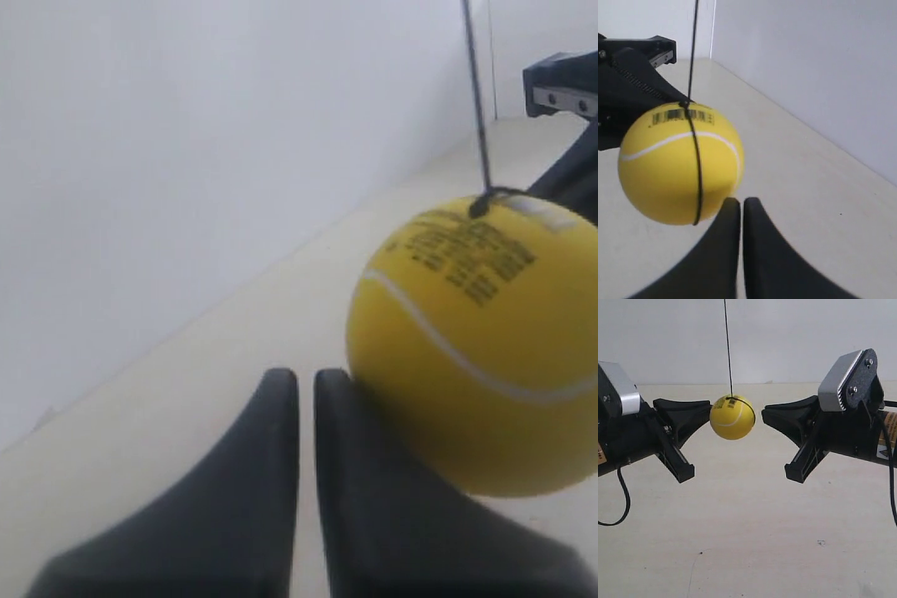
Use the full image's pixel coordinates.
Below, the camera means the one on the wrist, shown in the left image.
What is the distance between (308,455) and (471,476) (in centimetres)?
31.3

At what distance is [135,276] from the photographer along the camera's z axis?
54.8 cm

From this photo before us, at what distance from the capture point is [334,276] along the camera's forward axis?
64.7cm

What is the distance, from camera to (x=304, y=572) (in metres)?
0.332

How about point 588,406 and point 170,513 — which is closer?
point 170,513

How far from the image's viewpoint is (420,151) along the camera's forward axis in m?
0.861

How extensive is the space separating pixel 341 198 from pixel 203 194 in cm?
22.1

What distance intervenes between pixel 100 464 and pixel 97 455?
1.2 centimetres

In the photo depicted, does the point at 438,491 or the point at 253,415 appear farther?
the point at 253,415

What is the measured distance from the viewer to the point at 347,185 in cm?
75.1

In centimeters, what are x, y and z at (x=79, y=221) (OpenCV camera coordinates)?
(-17.6, -6.1, 49.2)

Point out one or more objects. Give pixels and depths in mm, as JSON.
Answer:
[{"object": "ball", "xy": [503, 344], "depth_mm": 98}]

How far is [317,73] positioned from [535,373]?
620mm

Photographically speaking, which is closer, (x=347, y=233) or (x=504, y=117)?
(x=347, y=233)

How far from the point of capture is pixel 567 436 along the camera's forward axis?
9.9cm

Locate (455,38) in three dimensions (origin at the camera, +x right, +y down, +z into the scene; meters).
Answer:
(0.222, -0.368, 0.857)

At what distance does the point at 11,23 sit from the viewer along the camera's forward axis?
416 millimetres

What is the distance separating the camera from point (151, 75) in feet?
1.664
